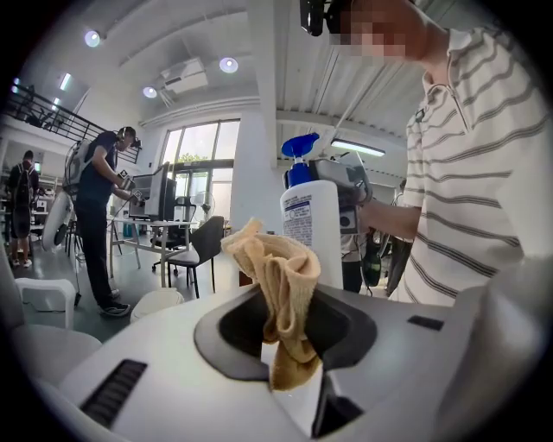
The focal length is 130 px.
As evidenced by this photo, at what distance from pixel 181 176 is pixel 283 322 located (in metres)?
5.435

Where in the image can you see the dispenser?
(310, 225)

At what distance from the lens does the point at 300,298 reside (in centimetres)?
8.0

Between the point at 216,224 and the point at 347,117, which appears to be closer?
the point at 216,224

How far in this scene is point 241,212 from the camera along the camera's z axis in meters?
3.793

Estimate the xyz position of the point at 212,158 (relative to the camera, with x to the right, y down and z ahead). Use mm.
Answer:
(-2217, -2144, 3954)

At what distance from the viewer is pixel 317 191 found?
103 mm

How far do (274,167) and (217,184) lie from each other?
76.74 inches

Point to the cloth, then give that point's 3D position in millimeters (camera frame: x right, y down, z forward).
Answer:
[281,293], at (2, 52, 86)

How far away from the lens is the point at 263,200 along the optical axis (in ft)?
12.423

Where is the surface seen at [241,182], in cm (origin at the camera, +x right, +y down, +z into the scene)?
(-108.9, -115.2, 374.8)

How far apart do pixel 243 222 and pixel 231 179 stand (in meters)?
1.467

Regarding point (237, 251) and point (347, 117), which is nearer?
point (237, 251)

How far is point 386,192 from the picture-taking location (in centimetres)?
375.7

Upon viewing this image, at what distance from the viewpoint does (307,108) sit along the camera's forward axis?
1.667 m

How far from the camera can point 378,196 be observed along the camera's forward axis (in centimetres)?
377.0

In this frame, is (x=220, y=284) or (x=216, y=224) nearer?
(x=216, y=224)

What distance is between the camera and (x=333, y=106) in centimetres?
153.4

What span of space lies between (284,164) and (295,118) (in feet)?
6.415
